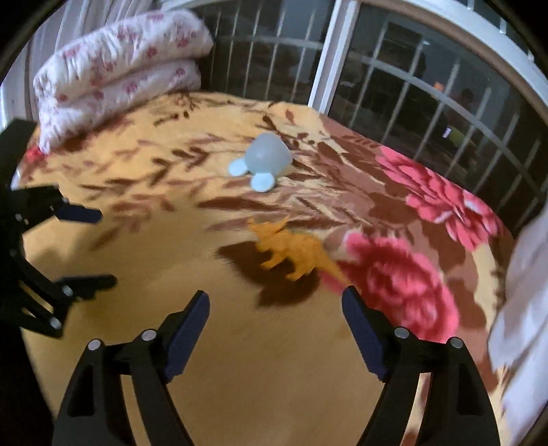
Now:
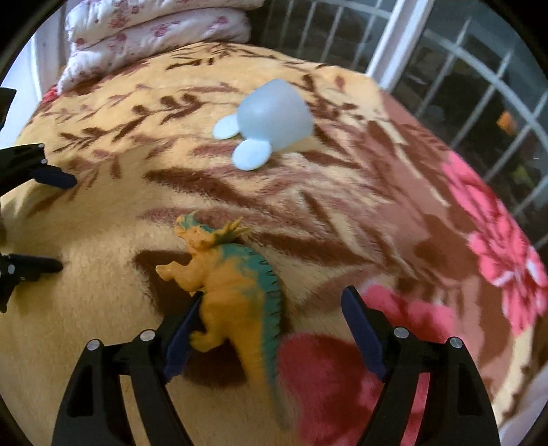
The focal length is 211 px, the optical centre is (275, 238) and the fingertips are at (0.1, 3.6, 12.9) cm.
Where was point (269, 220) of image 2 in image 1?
[287, 214]
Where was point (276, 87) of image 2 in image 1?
[266, 139]
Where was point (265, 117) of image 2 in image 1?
[265, 158]
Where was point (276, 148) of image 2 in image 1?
[274, 176]
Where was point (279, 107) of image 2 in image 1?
[273, 150]
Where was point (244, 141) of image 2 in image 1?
[255, 175]
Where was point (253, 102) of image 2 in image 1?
[254, 149]
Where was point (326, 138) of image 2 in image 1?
[297, 163]
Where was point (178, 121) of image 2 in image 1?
[199, 167]
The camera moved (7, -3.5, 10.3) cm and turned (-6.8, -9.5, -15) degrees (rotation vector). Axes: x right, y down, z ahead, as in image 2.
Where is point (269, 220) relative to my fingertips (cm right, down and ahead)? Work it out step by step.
In image 1: (287, 214)
Lens distortion: small
Without the rotation = (287, 214) rotated by (6.8, 9.5, 15) degrees = (333, 196)
Parallax in x = 333 - 269 = 64 px
Pixels from centre = 333 - 275 = 58 px
Depth = (focal length × move right - pixels from centre × move ahead) / parallax = (211 × 7 - 58 × 10.3) / 64 = (1477 - 597.4) / 64 = 879.6 / 64 = 13.7 cm
Right of the camera = (x - centre x) × depth / focal length = (269 - 275) × 13.7 / 211 = -0.4 cm
Down from the camera = (y - centre y) × depth / focal length = (220 - 238) × 13.7 / 211 = -1.2 cm
Offset = (right, down, depth) - fingertips = (-0.4, -1.2, 13.7) - (0.1, 3.6, 12.9) = (-0.5, -4.8, 0.8) cm
Between the fingers? no
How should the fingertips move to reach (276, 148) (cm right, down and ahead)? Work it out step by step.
In image 1: (274, 176)
Lens distortion: small
Without the rotation = (274, 176) rotated by (6.8, 9.5, 15) degrees = (330, 153)
Parallax in x = 330 - 276 = 54 px
Pixels from centre = 330 - 275 = 55 px
Depth = (focal length × move right - pixels from centre × move ahead) / parallax = (211 × 7 - 55 × 10.3) / 54 = (1477 - 566.5) / 54 = 910.5 / 54 = 16.9 cm
Right of the camera ≈ 0.1 cm
Down from the camera ≈ -7.6 cm
Offset = (right, down, depth) - fingertips = (0.1, -7.6, 16.9) - (0.1, 3.6, 12.9) = (0.0, -11.2, 4.0) cm
Between the fingers? no
